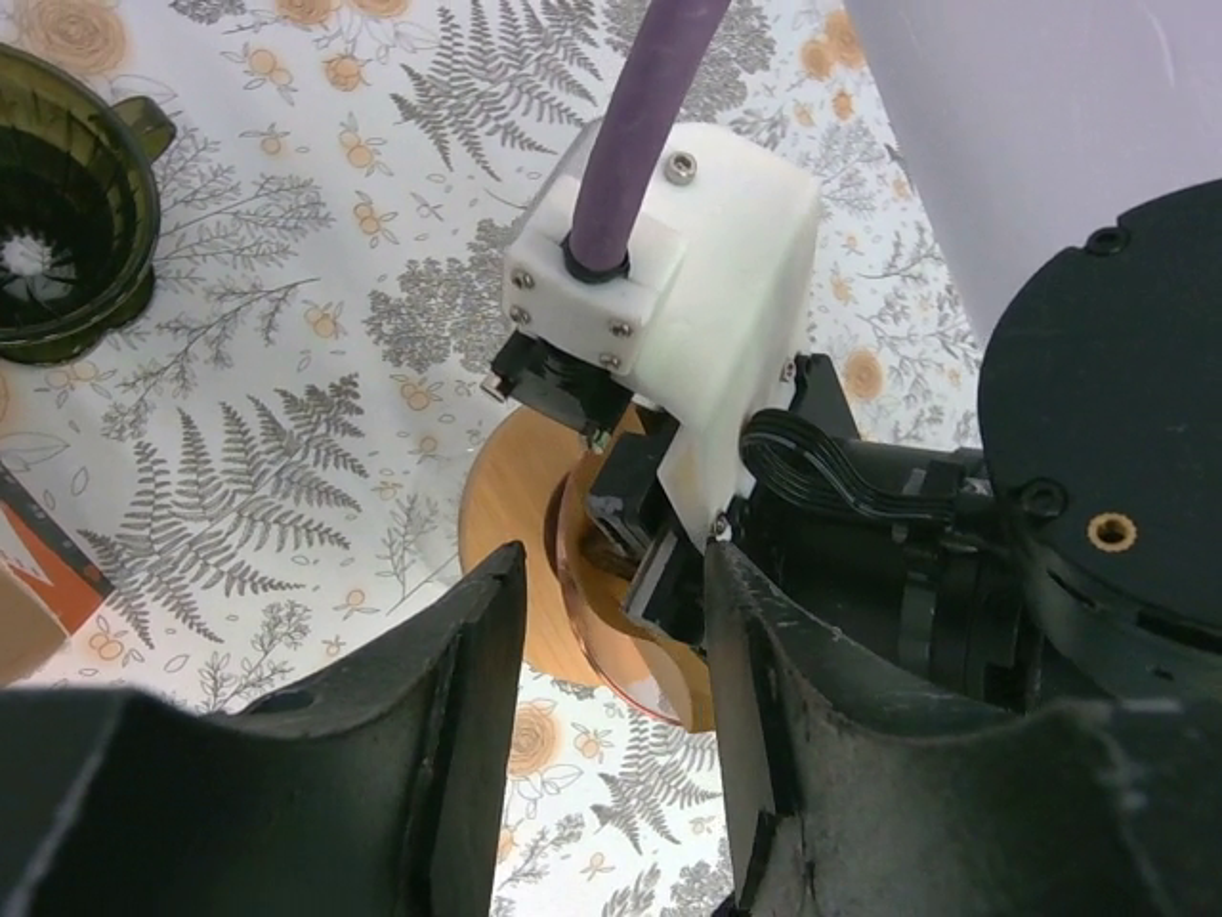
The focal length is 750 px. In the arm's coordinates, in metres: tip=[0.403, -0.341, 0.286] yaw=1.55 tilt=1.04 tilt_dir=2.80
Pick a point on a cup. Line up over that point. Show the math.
Cup: pixel (79, 153)
Spot straight below the gripper: (368, 543)
Error right in the picture ≈ -0.124 m
Error up in the picture ≈ 0.150 m
Picture right, in the arm's axes = (cos(yaw), sin(yaw)) = (cos(1.55), sin(1.55)) = (0.021, 1.000)
Picture up, in the arm's axes = (-sin(yaw), cos(yaw)) = (-1.000, 0.021)
Move = error right × picture right + error up × picture up = -0.124 × (0.021, 1.000) + 0.150 × (-1.000, 0.021) = (-0.153, -0.121) m
New position = tip + move = (0.403, -0.341) + (-0.153, -0.121) = (0.250, -0.462) m
Length of the move = √((-0.153)² + (-0.121)²) = 0.195 m
Lined up to begin with (within 0.02 m)? 0.195 ≥ 0.02, so no
